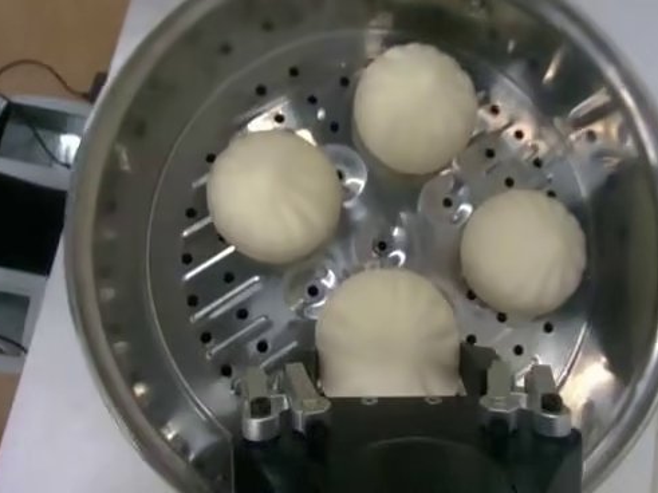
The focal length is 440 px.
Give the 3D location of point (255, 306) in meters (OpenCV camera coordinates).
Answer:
(-0.044, 0.036, 0.271)

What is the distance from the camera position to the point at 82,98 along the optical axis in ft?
4.027

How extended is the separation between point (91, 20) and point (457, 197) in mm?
1349

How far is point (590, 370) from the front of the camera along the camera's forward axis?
0.233 m

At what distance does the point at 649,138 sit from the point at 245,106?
233 millimetres

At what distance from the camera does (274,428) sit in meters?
0.149

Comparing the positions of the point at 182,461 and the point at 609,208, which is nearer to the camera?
the point at 182,461

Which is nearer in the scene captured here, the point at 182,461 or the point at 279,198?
the point at 182,461

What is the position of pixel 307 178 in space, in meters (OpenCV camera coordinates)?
(-0.011, -0.035, 0.234)

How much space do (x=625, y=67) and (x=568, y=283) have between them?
0.383 ft

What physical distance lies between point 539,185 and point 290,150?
0.525 ft

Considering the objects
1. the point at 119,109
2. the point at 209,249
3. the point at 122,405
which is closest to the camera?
the point at 122,405

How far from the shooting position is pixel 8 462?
1.308 ft

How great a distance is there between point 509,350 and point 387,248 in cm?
9.9

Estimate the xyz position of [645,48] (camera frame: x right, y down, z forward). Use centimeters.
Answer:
(34.2, -21.4, 44.7)

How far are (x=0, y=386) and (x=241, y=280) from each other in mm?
1172

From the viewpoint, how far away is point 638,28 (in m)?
0.452

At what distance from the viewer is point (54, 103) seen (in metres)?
1.002

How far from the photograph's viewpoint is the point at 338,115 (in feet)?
0.944

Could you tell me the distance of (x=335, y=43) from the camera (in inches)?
11.47

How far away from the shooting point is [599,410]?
0.210 m

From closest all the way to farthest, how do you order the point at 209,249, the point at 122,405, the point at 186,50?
the point at 122,405
the point at 186,50
the point at 209,249
